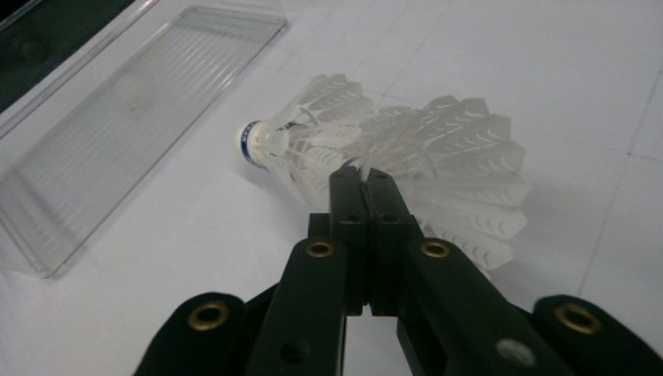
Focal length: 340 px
Q: Find the depth of the spot at (480, 237).
A: 4.9 in.
Q: Distance between the spot at (480, 237) and the spot at (569, 190) please
A: 2.1 in.
Q: I want the one farther from the camera, the spot at (474, 36) or the spot at (635, 245).
A: The spot at (474, 36).
Q: Please tell me the depth of the spot at (569, 190) as seen from the camera.
A: 5.7 in.
Q: In the actual world, the spot at (341, 232) is how far from the spot at (598, 104)?
A: 6.2 in.
Q: Camera-wise, the spot at (369, 243) or the spot at (598, 104), which is closer?
A: The spot at (369, 243).
Q: At what distance from the camera does the spot at (341, 232) appear?
A: 3.2 in.
Q: Tell me how far it is between the spot at (369, 243) and the spot at (635, 245).
A: 4.4 in.
